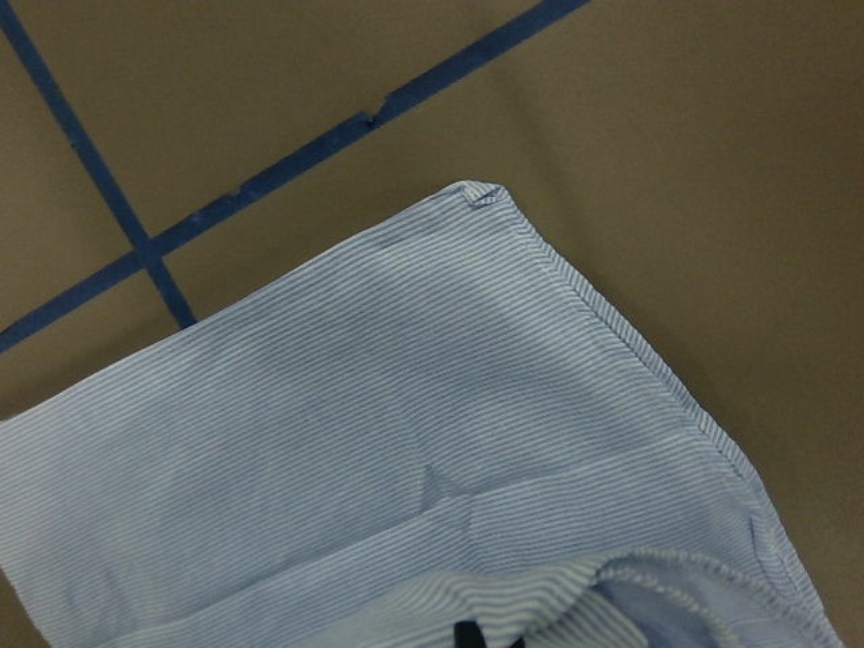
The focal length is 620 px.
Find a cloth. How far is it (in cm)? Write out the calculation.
Pixel: (427, 404)
Edge pixels: (18, 415), (704, 412)
Apparent size = √((704 − 18)² + (415 − 412)²) = 686 px
Real size ≈ 32.0 cm
Depth = focal length × real size ÷ apparent size = 620 × 32.0 ÷ 686 = 28.9 cm
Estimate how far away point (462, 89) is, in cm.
26.2
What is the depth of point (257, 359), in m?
0.290
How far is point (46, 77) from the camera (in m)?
0.284
